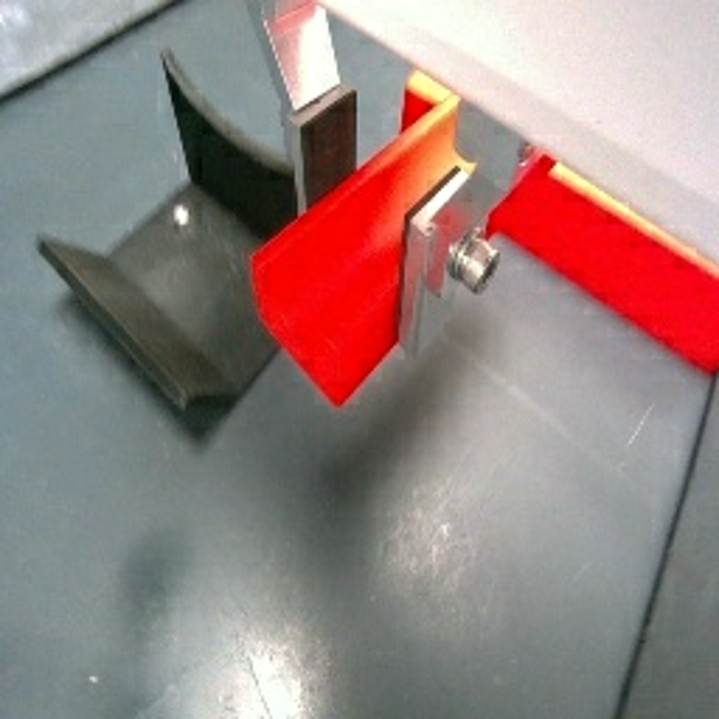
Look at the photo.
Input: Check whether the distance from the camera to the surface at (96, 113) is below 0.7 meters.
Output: yes
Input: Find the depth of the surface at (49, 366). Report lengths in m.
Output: roughly 0.244 meters
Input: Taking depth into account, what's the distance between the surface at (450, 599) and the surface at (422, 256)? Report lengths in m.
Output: roughly 0.140 meters
